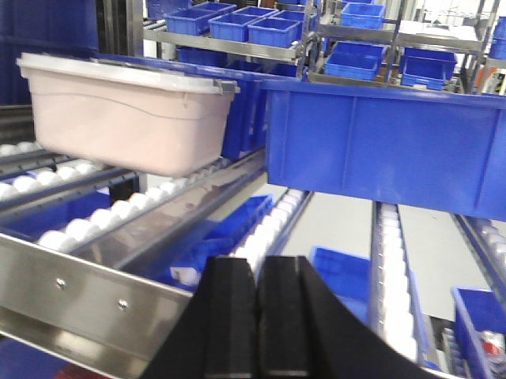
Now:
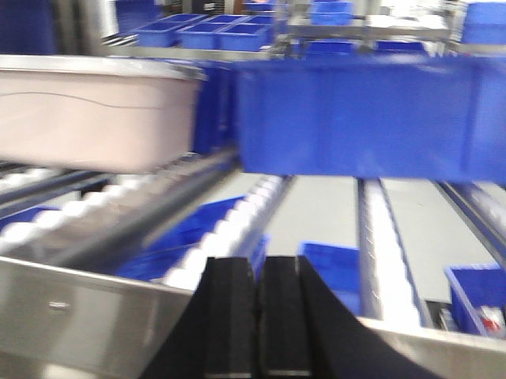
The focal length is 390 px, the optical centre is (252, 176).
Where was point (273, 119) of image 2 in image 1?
[300, 138]
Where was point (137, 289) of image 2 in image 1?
[183, 302]
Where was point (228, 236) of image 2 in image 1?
[253, 251]
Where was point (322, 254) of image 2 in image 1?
[333, 260]
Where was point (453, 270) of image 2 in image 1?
[459, 290]
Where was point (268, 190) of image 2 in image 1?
[291, 206]
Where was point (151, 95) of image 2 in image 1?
[190, 107]
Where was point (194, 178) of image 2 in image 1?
[223, 189]
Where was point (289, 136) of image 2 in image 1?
[314, 155]
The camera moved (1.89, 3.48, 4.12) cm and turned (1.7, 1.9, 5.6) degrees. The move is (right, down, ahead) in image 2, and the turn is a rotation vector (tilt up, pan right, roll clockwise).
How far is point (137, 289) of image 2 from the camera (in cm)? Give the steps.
Match in image 1: (183, 302)
Lens distortion: small
Corrected for the turn = (183, 302) rotated by (-1.7, -1.9, -5.6) degrees = (182, 323)
Disparity in x = 182 - 137 = 45 px
Pixels from centre = 182 - 252 = -70 px
Depth = (focal length * move right - pixels from centre * move ahead) / disparity = (390 * 1.89 - (-70) * 4.12) / 45 = (737.1 - (-288.4)) / 45 = 1025.5 / 45 = 22.8 cm
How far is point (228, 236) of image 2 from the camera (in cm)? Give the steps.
Match in image 1: (253, 251)
Lens distortion: small
Corrected for the turn = (253, 251) rotated by (-1.7, -1.9, -5.6) degrees = (248, 263)
Disparity in y = 263 - 236 = 27 px
Pixels from centre = 263 - 176 = 87 px
Depth = (focal length * move down - pixels from centre * move ahead) / disparity = (390 * 3.48 - 87 * 4.12) / 27 = (1357.2 - 358.44) / 27 = 998.76 / 27 = 37.0 cm
